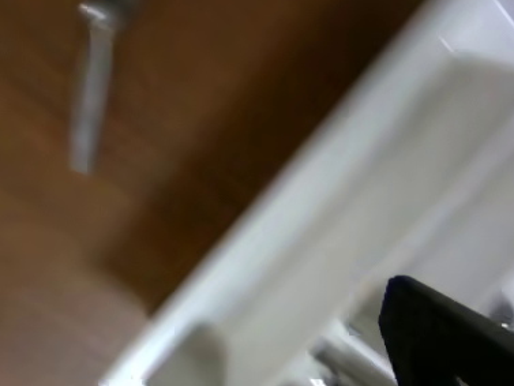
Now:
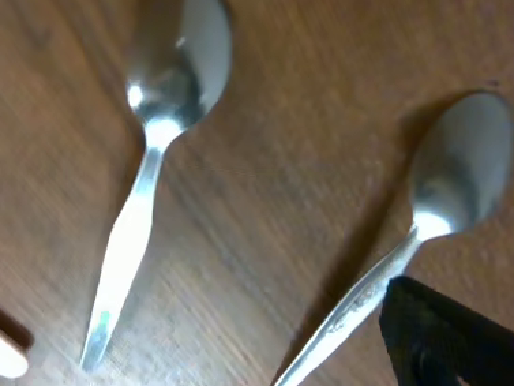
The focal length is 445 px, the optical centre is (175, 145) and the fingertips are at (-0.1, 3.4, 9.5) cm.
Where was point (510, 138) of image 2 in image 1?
out of view
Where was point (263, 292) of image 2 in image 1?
[36, 90]
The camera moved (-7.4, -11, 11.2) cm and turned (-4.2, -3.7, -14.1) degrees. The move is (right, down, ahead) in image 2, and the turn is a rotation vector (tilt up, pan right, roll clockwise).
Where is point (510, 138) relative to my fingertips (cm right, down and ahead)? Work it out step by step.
In image 1: out of view, so can't triangulate
Estimated depth ≈ 14.0 cm
Right of the camera ≈ 10.7 cm
Down from the camera ≈ -0.2 cm
Offset = (right, down, depth) - fingertips = (10.7, -0.2, 14.0) - (-0.1, 3.4, 9.5) = (10.8, -3.6, 4.5) cm
Between the fingers? no
